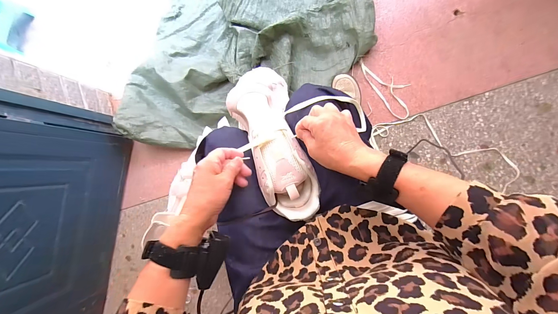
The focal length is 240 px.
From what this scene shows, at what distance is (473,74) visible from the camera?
796mm

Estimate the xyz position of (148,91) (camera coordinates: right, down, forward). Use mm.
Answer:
(-507, -255, 943)

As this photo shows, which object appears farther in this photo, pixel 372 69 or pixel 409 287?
pixel 372 69

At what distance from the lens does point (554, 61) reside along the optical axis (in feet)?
2.509

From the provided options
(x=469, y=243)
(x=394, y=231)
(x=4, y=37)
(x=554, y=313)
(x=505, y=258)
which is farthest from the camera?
(x=4, y=37)

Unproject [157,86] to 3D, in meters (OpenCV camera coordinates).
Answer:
(-0.466, -0.271, 0.927)

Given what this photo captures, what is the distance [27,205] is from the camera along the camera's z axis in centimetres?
67.3

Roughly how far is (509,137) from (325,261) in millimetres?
835

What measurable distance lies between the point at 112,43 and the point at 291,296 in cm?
198.6

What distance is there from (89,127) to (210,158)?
0.805m

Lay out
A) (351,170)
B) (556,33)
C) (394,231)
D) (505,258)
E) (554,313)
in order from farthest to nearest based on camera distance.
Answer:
(556,33) > (394,231) > (351,170) > (505,258) > (554,313)

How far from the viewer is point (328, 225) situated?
365mm

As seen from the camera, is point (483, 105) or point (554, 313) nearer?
point (554, 313)

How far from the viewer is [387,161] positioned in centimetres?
27.9

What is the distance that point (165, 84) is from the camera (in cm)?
90.4

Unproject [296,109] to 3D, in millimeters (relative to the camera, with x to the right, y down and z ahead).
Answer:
(29, -79, 405)

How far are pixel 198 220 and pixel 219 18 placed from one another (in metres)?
0.896

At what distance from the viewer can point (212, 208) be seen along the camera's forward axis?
0.307 metres

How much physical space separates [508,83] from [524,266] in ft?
2.812

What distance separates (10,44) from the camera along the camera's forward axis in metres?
1.209

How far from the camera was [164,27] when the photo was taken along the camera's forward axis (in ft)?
3.232

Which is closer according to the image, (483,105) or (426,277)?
(426,277)

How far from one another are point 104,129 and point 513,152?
4.651ft
